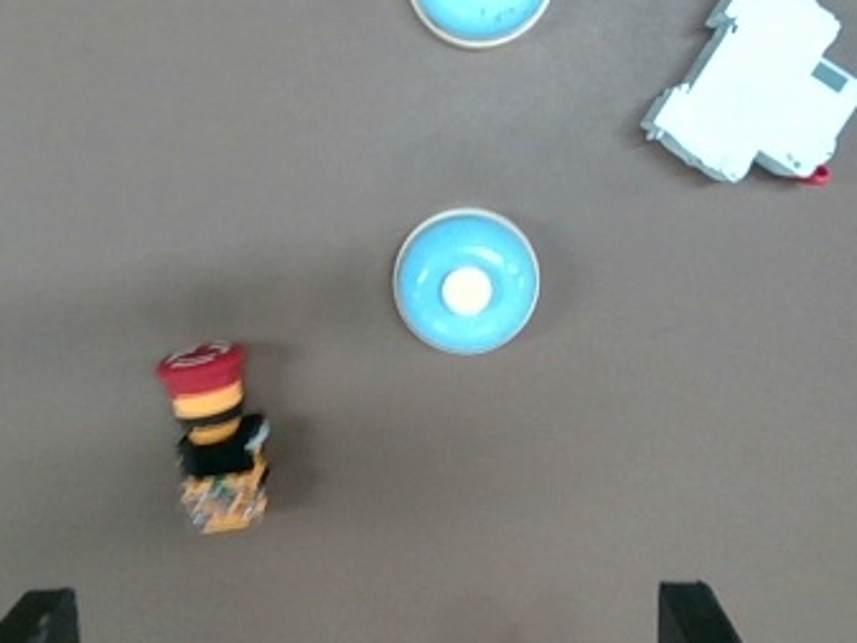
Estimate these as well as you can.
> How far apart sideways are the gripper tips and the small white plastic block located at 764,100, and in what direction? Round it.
Right by 0.15 m.
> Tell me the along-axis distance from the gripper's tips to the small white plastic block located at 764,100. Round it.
0.25 m.
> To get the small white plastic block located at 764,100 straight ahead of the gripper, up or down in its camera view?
Up.
